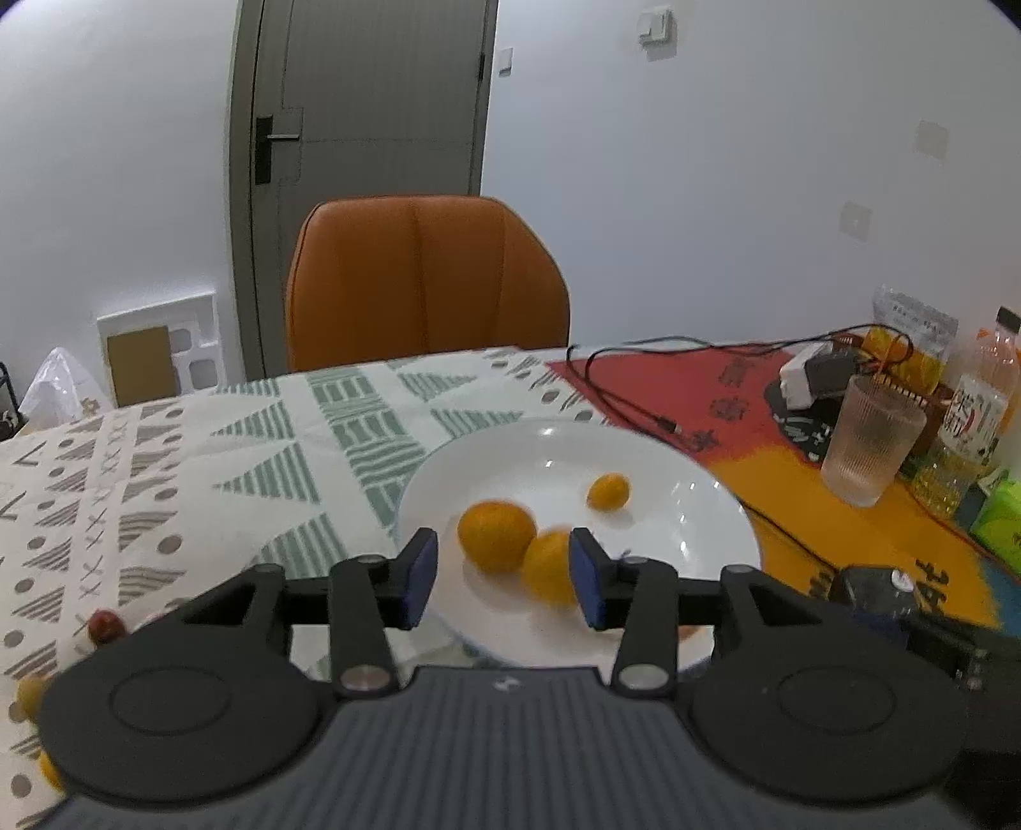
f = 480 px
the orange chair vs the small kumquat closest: the small kumquat
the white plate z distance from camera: 11.6 inches
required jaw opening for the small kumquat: 1.1 inches
